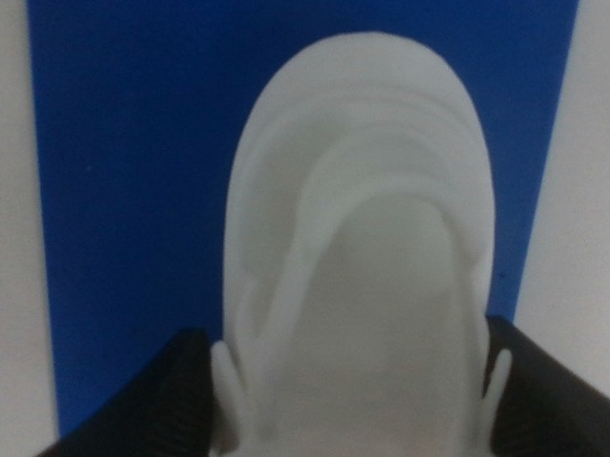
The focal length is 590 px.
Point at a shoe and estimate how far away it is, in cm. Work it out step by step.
Position in the image: (349, 357)
Edges: (225, 244), (493, 244)
Size in the image = 493 - 225 = 268 px
True size ≈ 5.5 cm
Depth = focal length × true size / size in the image = 590 × 5.5 / 268 = 12.1 cm
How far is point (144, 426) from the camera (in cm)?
8.2
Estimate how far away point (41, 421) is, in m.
0.128
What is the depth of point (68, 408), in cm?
12.8
